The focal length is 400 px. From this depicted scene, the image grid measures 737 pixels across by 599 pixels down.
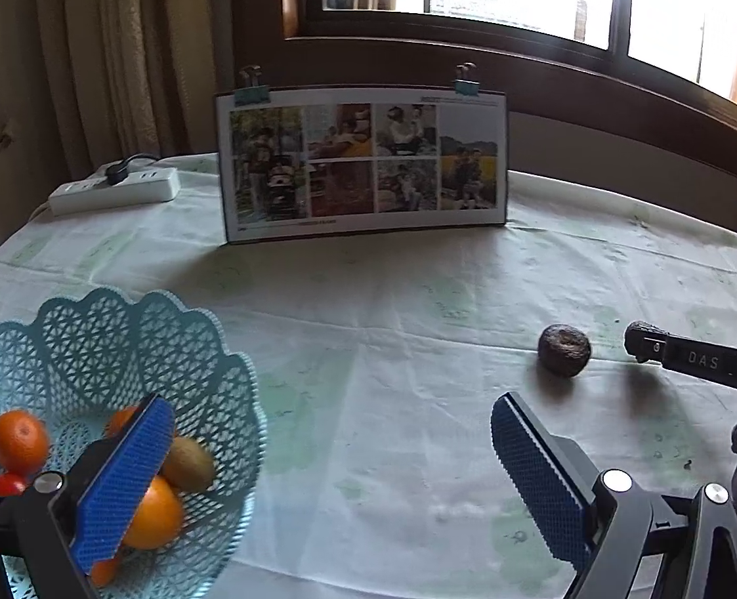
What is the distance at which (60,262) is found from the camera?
0.326 metres

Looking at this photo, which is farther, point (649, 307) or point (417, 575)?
point (649, 307)

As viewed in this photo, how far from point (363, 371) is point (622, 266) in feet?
1.015

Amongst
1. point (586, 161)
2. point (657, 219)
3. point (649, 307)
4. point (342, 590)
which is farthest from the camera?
point (586, 161)

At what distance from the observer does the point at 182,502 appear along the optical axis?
0.153 meters

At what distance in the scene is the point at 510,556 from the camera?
0.162m

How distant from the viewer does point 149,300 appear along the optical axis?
21.5 cm

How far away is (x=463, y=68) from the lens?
35.3 cm

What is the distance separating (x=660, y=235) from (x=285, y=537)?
1.804 feet

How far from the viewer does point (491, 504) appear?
0.608 ft

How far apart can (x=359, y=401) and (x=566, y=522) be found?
17.6 centimetres

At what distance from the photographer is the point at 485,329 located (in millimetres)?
291

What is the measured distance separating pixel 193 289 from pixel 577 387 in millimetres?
302

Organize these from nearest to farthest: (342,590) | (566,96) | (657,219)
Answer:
(342,590) → (657,219) → (566,96)

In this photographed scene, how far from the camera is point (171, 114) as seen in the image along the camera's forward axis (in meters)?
0.661

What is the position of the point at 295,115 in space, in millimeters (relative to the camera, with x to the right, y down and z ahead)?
(-64, -167, 334)

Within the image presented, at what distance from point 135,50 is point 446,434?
2.457ft

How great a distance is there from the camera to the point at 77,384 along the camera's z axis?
20.6cm

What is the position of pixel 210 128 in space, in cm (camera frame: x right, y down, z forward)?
(-30.9, -34.2, 70.9)

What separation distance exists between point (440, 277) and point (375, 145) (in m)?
0.138

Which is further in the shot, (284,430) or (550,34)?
(550,34)

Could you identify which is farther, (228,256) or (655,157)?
(655,157)

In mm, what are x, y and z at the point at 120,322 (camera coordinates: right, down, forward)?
(-154, 16, 218)
